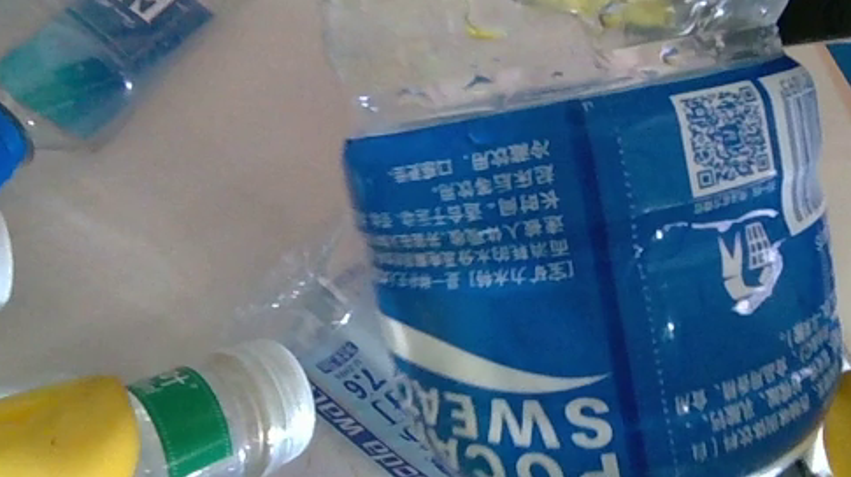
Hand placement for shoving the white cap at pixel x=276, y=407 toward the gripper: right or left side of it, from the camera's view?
left
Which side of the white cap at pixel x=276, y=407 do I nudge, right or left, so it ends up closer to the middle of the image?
left
